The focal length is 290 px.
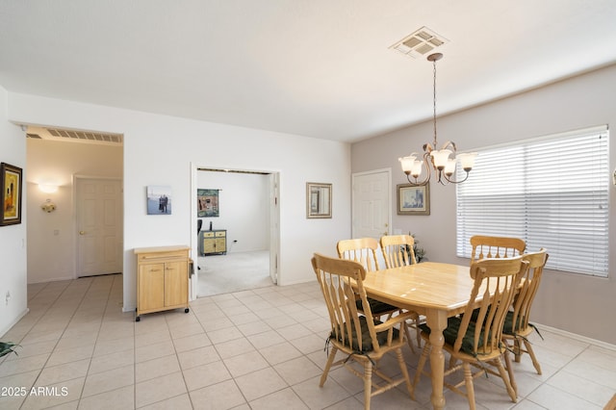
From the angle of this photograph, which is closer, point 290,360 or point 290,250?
point 290,360

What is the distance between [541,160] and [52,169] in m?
7.66

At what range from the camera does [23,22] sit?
204 centimetres

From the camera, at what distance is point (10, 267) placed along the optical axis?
3.24m

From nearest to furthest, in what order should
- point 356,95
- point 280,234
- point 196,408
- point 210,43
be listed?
point 196,408 < point 210,43 < point 356,95 < point 280,234

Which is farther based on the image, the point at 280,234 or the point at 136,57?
the point at 280,234

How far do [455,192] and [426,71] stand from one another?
6.19ft

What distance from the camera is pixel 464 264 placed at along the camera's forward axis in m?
3.88

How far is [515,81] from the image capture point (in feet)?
9.86

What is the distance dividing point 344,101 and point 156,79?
6.97ft

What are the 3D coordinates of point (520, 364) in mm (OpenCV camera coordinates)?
(1833, 1375, 2467)

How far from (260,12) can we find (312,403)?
8.97 feet

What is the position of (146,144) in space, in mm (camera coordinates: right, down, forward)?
(-2243, -837, 3975)

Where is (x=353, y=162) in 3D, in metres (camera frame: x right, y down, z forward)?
(0.94, -0.88, 5.86)

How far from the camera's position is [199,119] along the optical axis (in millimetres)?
4324

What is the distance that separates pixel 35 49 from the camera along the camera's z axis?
239cm

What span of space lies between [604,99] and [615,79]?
181 mm

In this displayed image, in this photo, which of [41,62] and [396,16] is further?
[41,62]

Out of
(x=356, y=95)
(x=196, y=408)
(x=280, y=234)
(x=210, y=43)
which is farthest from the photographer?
(x=280, y=234)

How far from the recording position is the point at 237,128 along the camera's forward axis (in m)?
4.68

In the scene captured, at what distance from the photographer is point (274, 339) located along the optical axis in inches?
118

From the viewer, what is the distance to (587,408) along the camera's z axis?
1.92 metres

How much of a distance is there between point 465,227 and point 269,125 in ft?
10.8
